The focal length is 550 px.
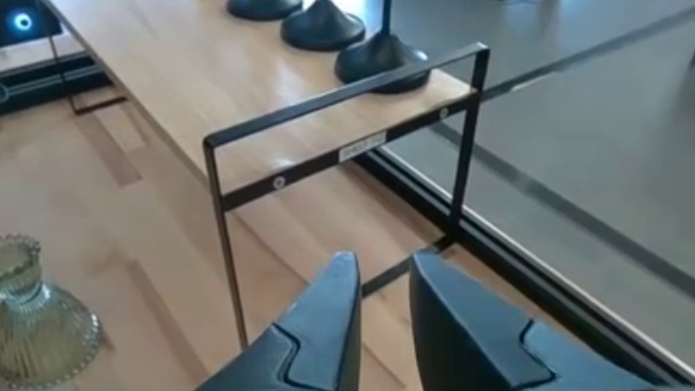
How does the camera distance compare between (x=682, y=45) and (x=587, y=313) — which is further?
(x=682, y=45)

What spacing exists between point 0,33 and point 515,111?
1.956m

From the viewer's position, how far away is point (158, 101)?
0.361m

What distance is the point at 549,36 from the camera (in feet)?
9.227

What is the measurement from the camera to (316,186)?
1.729 ft

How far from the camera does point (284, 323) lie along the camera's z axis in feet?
0.245

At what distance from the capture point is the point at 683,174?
1.945 m

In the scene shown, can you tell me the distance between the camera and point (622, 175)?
1933 mm

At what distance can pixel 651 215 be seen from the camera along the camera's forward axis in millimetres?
1775

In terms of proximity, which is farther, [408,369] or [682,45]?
[682,45]

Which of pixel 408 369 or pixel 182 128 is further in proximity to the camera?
pixel 408 369

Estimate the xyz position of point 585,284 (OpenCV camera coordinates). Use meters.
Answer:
(0.663, 0.248, 1.544)

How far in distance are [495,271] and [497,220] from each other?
1.349 metres

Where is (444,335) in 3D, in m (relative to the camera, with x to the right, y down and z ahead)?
(0.015, 0.021, 0.085)

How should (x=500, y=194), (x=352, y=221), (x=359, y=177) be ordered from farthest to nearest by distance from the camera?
(x=500, y=194), (x=359, y=177), (x=352, y=221)

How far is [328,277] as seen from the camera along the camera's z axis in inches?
3.67

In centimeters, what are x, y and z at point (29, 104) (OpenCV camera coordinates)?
(-36.7, -10.5, 63.0)

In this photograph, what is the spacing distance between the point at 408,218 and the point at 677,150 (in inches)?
77.26

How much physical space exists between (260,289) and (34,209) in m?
0.234

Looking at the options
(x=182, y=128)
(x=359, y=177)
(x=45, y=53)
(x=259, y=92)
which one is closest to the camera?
(x=182, y=128)

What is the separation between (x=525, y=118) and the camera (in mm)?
2224

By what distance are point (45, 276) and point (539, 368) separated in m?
0.454

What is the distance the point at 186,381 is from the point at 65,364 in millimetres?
83
